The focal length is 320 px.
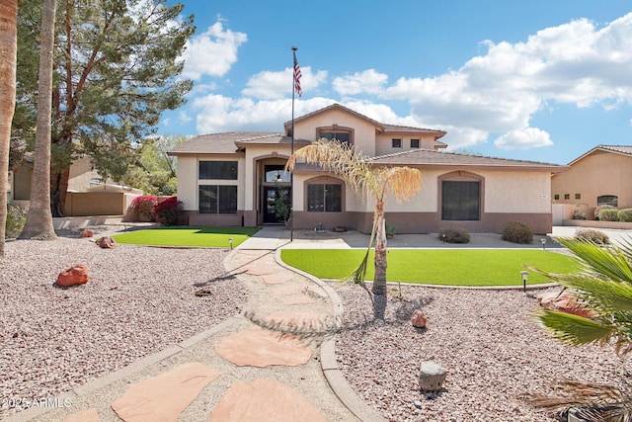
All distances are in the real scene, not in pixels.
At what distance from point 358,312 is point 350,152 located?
3478mm

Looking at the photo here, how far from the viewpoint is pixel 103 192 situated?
25328mm

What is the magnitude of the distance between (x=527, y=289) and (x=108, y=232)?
63.7 ft

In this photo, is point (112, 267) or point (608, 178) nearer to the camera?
point (112, 267)

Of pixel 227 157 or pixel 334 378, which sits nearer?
pixel 334 378

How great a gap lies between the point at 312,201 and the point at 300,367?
1598cm

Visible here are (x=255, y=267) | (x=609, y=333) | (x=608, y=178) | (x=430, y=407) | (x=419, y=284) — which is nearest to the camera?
(x=609, y=333)

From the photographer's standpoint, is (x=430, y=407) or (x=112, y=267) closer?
(x=430, y=407)

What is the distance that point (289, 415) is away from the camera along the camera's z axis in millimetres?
3137

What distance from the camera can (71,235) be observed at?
15.6 metres

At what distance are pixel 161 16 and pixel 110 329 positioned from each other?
70.4 ft

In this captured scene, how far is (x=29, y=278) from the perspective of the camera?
6777 mm

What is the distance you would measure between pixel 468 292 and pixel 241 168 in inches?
727

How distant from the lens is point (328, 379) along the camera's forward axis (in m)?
3.78

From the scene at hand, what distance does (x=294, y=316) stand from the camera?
227 inches

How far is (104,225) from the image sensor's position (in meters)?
21.7

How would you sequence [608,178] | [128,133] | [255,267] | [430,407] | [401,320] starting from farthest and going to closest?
1. [608,178]
2. [128,133]
3. [255,267]
4. [401,320]
5. [430,407]

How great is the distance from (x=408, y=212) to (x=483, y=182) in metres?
4.59

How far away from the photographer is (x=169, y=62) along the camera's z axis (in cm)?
2056

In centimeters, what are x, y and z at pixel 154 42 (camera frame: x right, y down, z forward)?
(-1000, -1046, 1995)

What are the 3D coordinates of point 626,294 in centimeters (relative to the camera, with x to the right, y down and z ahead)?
(240, 64, 249)

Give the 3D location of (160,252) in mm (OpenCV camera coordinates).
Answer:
(-5588, 1490, 11578)

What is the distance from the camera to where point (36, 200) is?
38.9 ft
